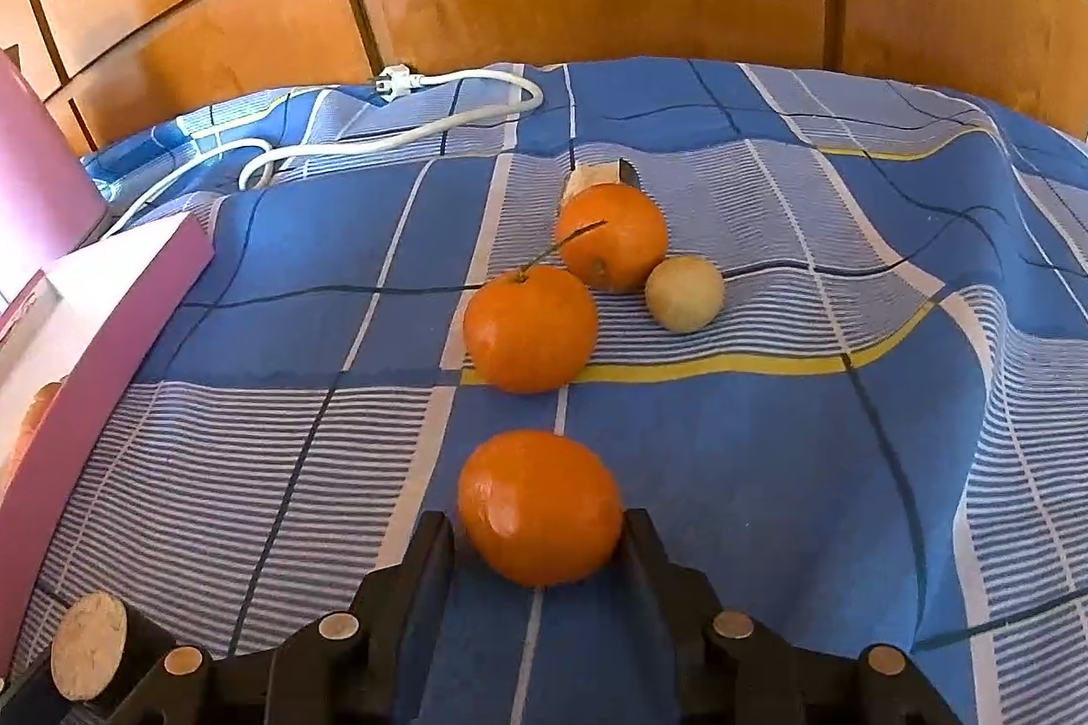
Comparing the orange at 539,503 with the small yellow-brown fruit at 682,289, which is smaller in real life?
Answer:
The small yellow-brown fruit.
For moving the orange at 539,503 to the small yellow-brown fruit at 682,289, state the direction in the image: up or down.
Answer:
Up.
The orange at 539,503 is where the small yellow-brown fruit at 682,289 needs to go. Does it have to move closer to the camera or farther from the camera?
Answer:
Closer.
